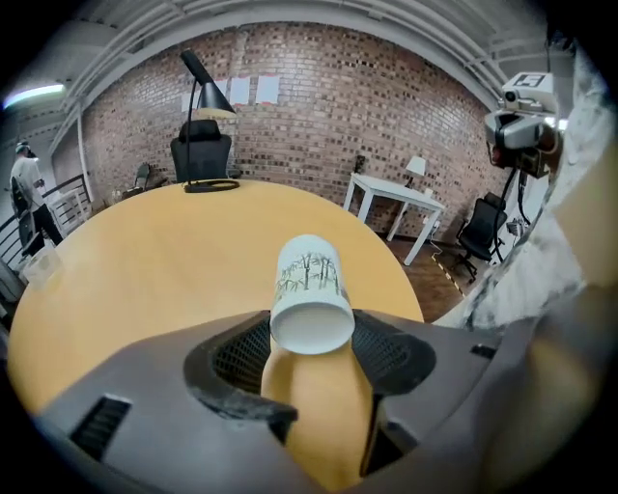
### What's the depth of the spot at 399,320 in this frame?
Roughly 6.4 cm

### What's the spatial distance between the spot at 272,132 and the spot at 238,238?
Roughly 146.2 cm

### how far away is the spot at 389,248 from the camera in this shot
Roughly 172.9 cm

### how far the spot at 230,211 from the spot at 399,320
Roughly 37.6 cm

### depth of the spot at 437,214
Roughly 110.4 cm

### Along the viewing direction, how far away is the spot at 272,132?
Roughly 120.1 cm

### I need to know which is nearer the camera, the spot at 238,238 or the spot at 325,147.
The spot at 238,238

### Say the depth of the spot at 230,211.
Roughly 32.8 cm

